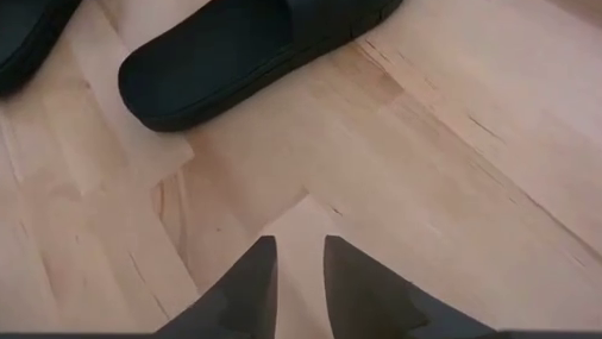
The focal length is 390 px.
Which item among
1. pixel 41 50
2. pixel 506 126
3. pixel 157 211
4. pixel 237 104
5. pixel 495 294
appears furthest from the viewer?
pixel 41 50

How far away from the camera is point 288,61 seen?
28.0 centimetres

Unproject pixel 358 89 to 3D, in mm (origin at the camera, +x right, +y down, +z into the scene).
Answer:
(39, -55, 274)

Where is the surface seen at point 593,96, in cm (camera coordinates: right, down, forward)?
(16.8, -4.2, 23.9)

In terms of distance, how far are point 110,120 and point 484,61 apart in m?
0.284

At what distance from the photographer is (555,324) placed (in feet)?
0.634

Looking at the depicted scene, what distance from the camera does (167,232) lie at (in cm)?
25.6

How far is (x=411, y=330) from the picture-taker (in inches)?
2.41

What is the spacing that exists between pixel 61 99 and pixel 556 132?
1.250ft

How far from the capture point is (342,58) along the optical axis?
28.9 centimetres

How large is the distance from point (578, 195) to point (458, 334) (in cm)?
20.1

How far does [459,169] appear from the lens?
0.235 metres

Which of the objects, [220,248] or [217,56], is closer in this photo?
[220,248]

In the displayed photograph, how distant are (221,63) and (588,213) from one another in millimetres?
236

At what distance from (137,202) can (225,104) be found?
3.78 inches

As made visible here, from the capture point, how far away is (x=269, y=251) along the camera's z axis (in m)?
0.094

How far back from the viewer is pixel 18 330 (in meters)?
0.246

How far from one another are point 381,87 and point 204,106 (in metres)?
0.124

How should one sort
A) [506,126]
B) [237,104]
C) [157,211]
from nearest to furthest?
[506,126], [157,211], [237,104]

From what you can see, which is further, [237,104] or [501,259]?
[237,104]

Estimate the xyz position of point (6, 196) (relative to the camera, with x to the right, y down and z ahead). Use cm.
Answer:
(-24.5, 2.3, 30.1)

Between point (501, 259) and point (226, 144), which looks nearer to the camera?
point (501, 259)

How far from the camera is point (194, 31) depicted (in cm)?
28.9
